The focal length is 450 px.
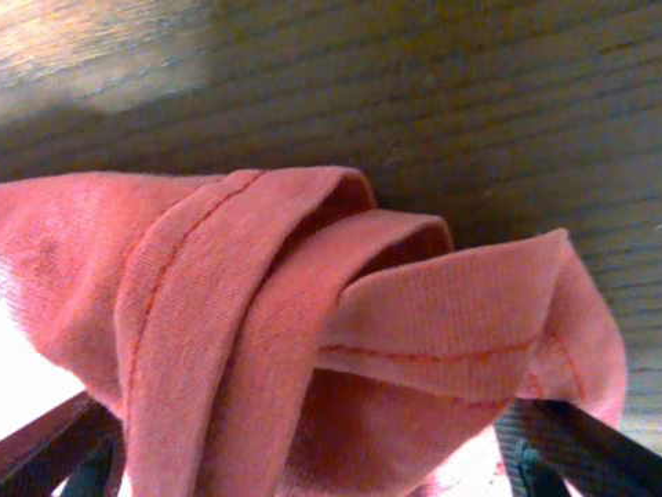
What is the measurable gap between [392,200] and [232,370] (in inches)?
1.71

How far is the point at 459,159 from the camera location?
80 mm

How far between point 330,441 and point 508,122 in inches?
2.38

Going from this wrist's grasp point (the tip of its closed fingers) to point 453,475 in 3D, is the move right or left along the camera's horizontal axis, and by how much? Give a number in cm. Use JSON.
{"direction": "right", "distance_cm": 3.2}

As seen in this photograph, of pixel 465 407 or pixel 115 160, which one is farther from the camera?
pixel 115 160

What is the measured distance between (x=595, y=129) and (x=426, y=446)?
5.8 centimetres

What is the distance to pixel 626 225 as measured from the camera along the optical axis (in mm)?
79

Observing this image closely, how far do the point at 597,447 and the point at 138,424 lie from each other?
2.60 inches

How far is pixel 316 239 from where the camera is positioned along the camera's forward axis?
0.069 metres

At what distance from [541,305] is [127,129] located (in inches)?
3.25

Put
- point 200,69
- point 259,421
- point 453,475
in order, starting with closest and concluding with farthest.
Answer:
point 259,421 < point 200,69 < point 453,475

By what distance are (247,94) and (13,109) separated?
54 mm

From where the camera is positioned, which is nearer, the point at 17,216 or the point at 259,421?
the point at 259,421

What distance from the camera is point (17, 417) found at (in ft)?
0.393

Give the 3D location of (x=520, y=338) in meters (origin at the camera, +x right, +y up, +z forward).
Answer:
(0.027, -0.013, 0.066)

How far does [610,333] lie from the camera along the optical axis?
8.0 centimetres

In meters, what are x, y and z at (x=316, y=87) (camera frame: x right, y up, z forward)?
(-0.003, 0.029, 0.079)

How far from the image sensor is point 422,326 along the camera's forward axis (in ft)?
0.210

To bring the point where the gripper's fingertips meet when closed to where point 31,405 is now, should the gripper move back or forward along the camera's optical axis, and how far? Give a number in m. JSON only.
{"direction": "forward", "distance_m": 0.021}

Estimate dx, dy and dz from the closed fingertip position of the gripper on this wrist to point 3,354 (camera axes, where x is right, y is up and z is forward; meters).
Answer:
(-0.079, 0.007, 0.015)

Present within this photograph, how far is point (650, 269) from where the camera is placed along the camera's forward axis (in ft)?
0.268

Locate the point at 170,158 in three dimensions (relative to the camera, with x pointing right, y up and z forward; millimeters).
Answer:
(-33, 18, 90)

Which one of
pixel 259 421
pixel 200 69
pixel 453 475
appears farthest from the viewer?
pixel 453 475

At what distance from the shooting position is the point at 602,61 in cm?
7.0

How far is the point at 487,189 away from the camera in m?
0.081

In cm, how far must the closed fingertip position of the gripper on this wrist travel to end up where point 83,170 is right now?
7.2

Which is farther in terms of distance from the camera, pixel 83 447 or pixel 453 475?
pixel 453 475
